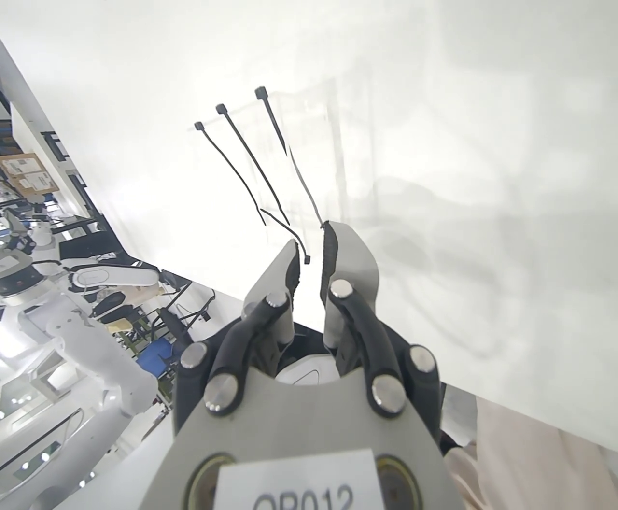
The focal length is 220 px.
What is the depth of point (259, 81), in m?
0.15
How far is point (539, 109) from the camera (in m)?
0.09
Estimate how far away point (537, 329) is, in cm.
12.0
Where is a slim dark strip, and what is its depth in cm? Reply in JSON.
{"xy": [222, 110], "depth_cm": 12.0}
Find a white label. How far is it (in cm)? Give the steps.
Location: (342, 480)
Opposite edges: (217, 479), (377, 479)
Size in the image = 377 - 217 = 160 px
True size ≈ 3.3 cm
Depth = focal length · true size / size in the image = 220 · 3.3 / 160 = 4.5 cm
